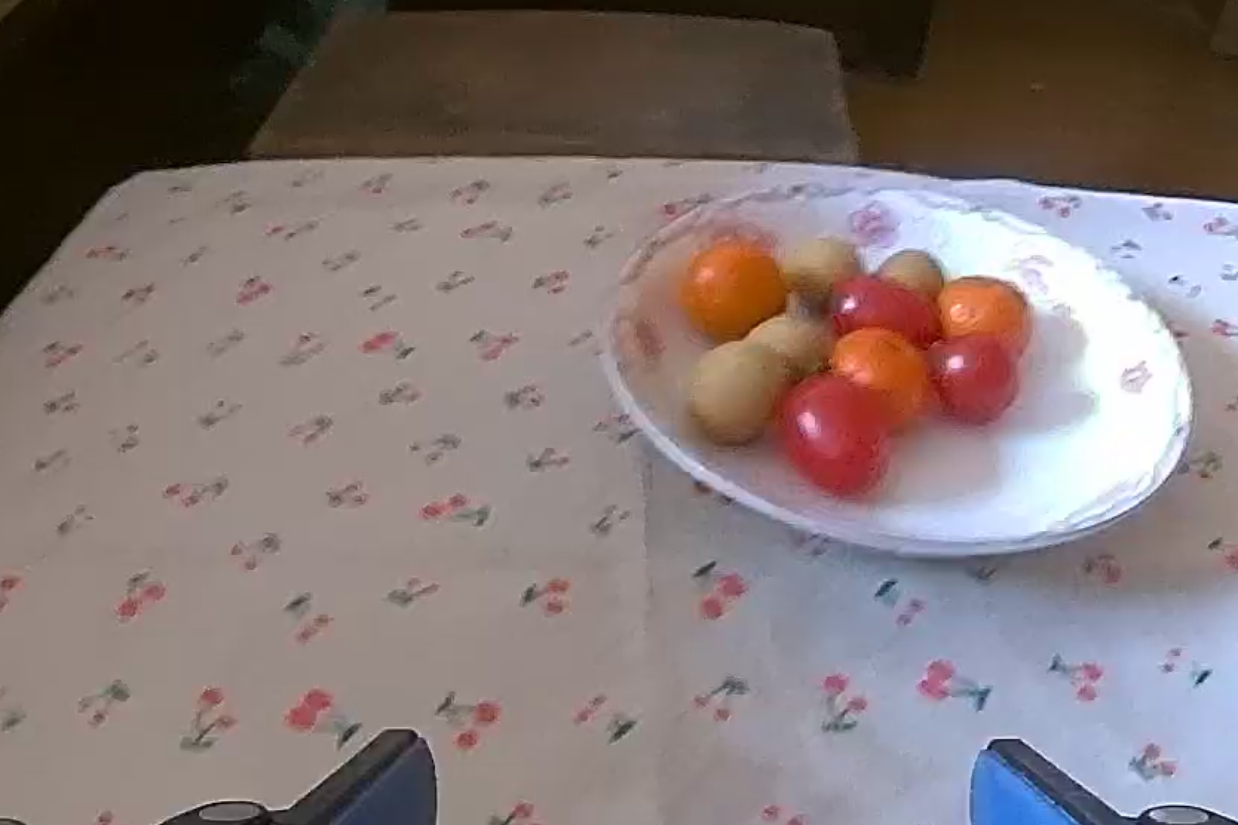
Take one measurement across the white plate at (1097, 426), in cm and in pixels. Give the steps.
Real span ~ 17.9 cm
Edges: (619, 290), (1183, 451)
Span in pixels = sqrt((1183 - 619)**2 + (451 - 290)**2) = 587 px
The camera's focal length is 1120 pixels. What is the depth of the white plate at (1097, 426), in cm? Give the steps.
Distance = focal length * real span / span in pixels = 1120 * 17.9 / 587 = 34.2 cm
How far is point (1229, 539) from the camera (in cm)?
32.4
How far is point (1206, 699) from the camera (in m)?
0.283
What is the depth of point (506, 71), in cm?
51.1
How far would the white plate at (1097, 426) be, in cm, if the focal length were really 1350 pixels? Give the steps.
Distance = focal length * real span / span in pixels = 1350 * 17.9 / 587 = 41.2 cm
